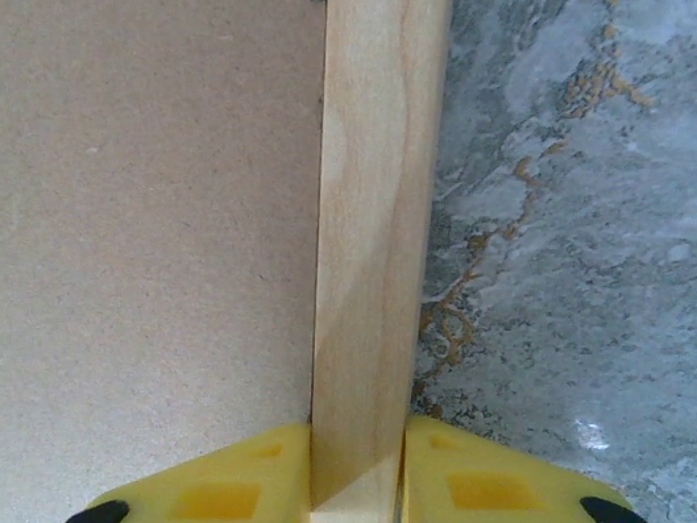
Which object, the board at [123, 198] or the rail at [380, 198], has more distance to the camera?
board
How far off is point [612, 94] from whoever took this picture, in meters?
0.074
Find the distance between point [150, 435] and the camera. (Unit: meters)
0.114
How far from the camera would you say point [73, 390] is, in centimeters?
11.5
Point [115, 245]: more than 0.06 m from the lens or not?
Yes.
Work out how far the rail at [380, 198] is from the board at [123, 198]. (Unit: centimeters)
5.3
